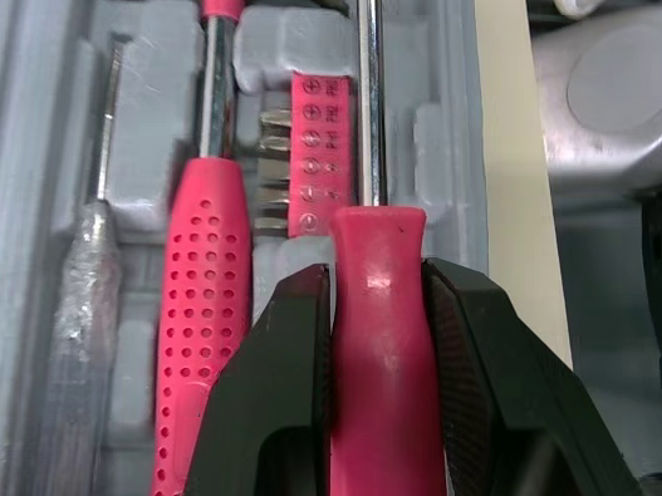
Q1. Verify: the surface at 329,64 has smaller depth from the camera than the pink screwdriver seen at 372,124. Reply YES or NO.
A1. NO

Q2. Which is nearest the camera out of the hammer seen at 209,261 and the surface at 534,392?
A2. the surface at 534,392

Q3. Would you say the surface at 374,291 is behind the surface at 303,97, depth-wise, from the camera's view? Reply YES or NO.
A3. NO

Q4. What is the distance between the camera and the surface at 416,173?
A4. 13.7 centimetres

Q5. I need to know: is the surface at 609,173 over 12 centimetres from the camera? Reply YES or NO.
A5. YES

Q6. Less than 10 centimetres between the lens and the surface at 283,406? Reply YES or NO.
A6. YES

